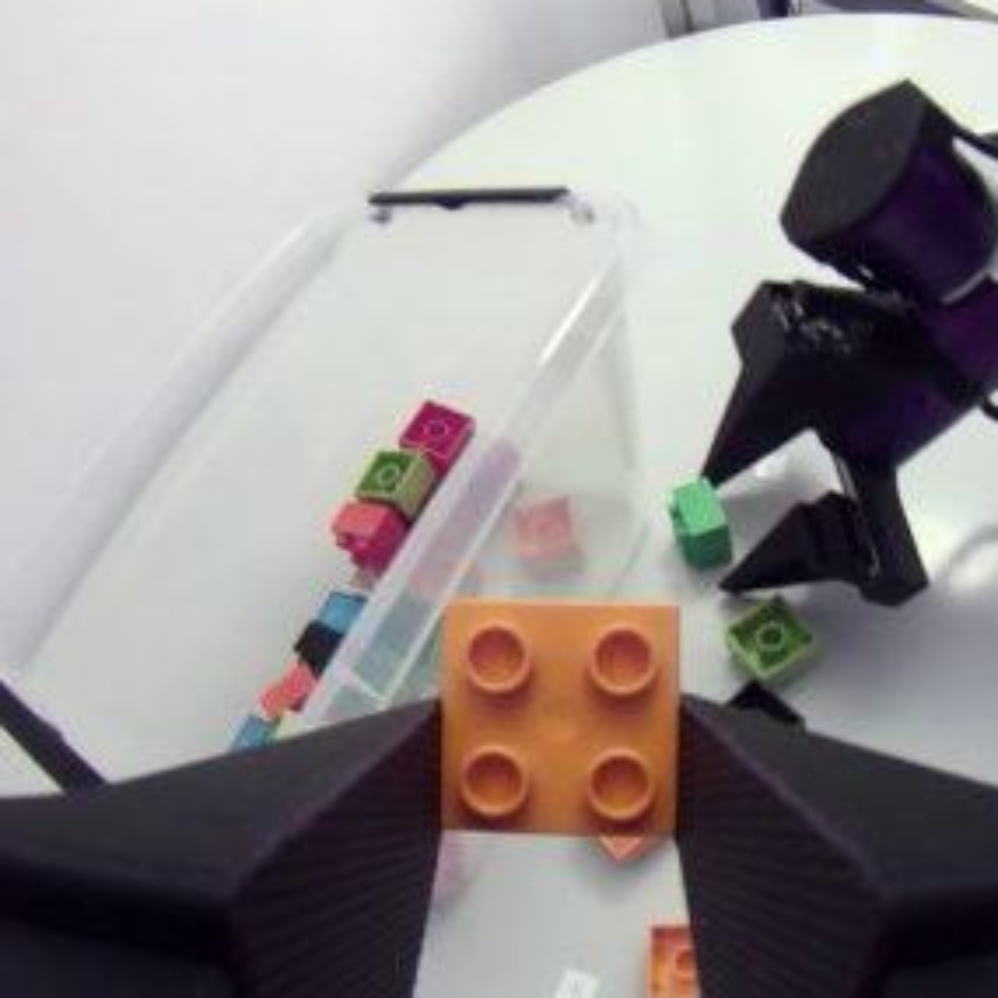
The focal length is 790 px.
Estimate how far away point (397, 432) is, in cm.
44.2
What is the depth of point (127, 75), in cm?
48.5
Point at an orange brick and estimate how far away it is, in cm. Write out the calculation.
Location: (562, 684)
Edges: (558, 600), (558, 835)
Size in the image = 835 - 600 = 235 px
Physical size ≈ 3.1 cm
Distance = focal length × physical size / size in the image = 790 × 3.1 / 235 = 10.4 cm
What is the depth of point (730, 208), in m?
0.581
